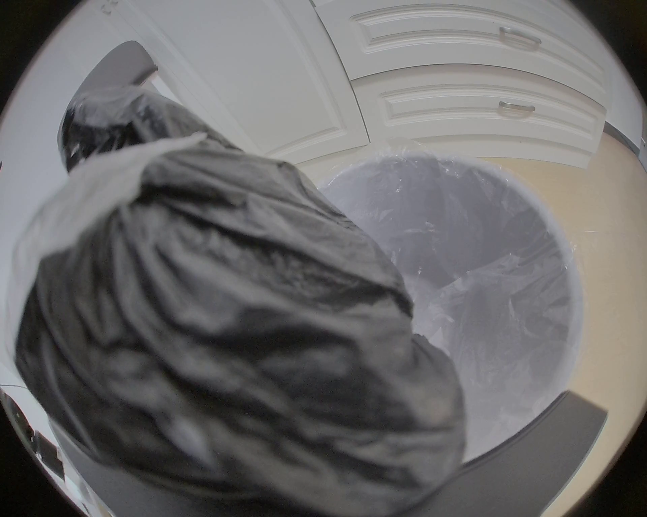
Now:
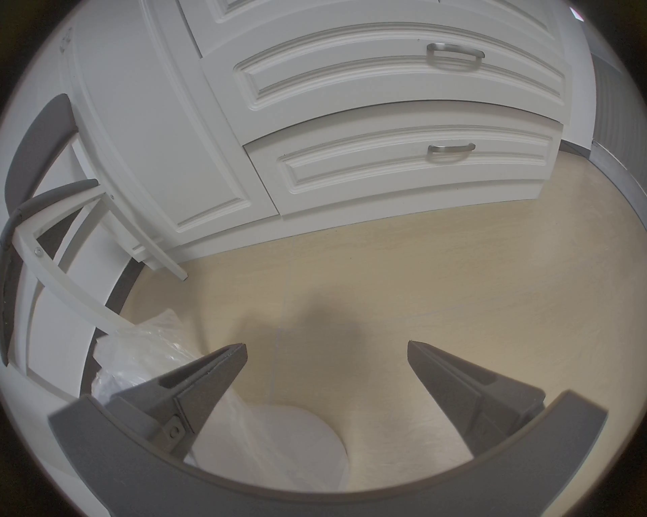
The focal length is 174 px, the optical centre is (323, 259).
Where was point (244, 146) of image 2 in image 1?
[351, 81]
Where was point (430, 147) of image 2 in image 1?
[500, 103]
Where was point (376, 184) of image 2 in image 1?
[456, 126]
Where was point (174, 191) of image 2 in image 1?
[269, 121]
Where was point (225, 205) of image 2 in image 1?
[320, 134]
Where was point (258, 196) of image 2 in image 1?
[355, 126]
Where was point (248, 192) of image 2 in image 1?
[346, 122]
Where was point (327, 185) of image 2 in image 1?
[416, 121]
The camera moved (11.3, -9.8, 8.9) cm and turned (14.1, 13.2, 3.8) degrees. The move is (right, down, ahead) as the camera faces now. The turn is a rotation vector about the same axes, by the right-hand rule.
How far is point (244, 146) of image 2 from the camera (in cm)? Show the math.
Same point in image 1: (351, 81)
Lens distortion: too large to triangulate
Estimated depth ≈ 28.3 cm
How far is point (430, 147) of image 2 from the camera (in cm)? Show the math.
Same point in image 1: (500, 103)
Lens distortion: too large to triangulate
Estimated depth ≈ 27.0 cm
